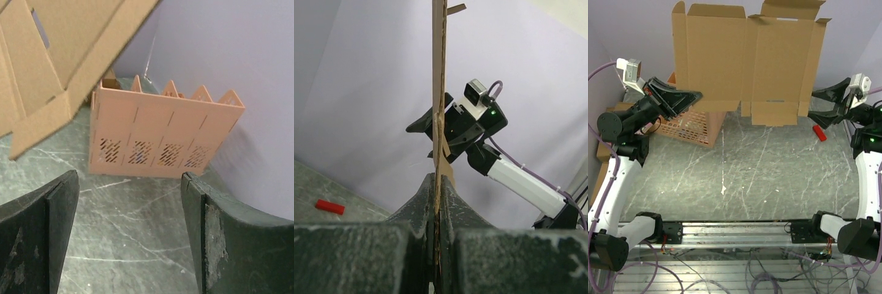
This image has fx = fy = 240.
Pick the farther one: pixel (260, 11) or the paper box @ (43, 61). pixel (260, 11)
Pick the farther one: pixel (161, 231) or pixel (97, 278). pixel (161, 231)
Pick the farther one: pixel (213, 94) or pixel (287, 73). pixel (213, 94)
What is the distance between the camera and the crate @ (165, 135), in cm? 57.4
